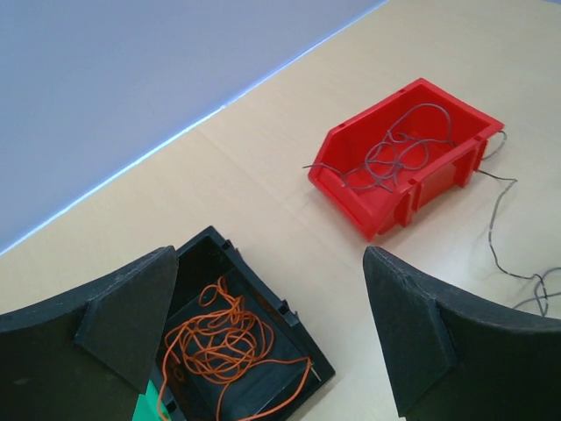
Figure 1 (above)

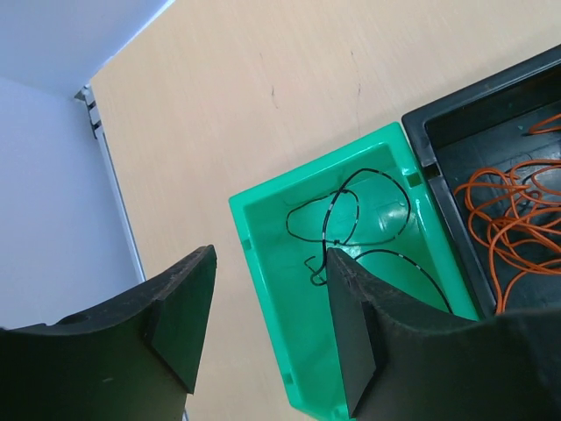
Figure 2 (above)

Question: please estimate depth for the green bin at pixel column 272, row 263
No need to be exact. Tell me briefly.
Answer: 0.24 m.

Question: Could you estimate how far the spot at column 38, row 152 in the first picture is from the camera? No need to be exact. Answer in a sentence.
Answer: It's about 0.45 m away.

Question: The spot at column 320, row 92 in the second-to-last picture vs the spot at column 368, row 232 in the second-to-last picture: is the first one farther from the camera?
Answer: yes

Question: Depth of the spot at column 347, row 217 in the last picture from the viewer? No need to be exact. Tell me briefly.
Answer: 0.28 m.

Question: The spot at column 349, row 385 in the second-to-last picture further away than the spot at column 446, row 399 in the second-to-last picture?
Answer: yes

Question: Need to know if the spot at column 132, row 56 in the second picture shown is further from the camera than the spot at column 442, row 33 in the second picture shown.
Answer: yes

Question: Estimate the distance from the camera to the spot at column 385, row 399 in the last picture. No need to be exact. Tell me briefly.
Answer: Maybe 0.07 m.

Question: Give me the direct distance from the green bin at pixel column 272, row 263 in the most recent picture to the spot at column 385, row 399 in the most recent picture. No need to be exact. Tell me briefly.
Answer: Just about 0.17 m.

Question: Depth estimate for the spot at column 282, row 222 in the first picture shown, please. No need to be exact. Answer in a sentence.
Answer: It's about 0.43 m away.

